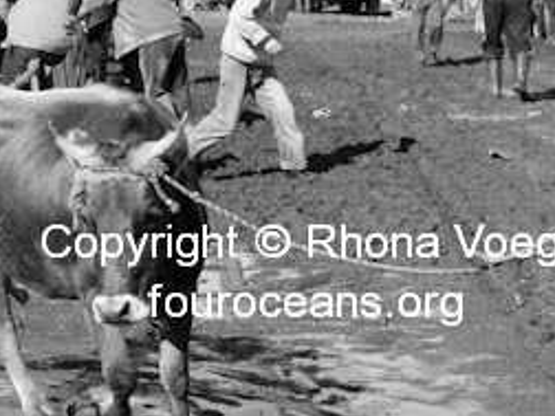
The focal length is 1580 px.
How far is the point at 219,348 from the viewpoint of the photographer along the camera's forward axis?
29.4ft

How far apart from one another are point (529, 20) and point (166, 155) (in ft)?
41.5

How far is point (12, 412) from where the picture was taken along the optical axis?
25.4 feet

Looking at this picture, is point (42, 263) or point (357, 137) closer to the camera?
point (42, 263)

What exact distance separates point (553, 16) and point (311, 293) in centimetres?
1864

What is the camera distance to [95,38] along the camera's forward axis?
16.4 m

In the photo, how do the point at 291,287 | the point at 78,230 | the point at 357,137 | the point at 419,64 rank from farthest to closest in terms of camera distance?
the point at 419,64, the point at 357,137, the point at 291,287, the point at 78,230

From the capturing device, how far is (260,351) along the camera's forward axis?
29.2 feet

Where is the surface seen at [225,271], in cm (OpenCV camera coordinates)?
(-35, 43, 1073)

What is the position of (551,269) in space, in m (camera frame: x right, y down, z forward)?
(1.82, 0.41, 10.44)

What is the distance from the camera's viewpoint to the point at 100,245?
6.39m

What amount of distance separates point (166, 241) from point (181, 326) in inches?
20.4

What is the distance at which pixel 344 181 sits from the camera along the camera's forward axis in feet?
44.7

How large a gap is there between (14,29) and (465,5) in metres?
23.7

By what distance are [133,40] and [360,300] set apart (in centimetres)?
496

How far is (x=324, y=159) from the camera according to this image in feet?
48.5

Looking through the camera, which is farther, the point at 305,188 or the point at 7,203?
the point at 305,188

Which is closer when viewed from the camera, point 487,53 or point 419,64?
point 487,53

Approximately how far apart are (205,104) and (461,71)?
464 cm

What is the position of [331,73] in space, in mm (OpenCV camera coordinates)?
(797, -1979, 23357)

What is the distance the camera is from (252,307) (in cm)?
985

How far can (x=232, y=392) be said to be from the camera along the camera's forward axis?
26.4 ft

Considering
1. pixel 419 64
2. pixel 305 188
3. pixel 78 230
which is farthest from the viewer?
pixel 419 64
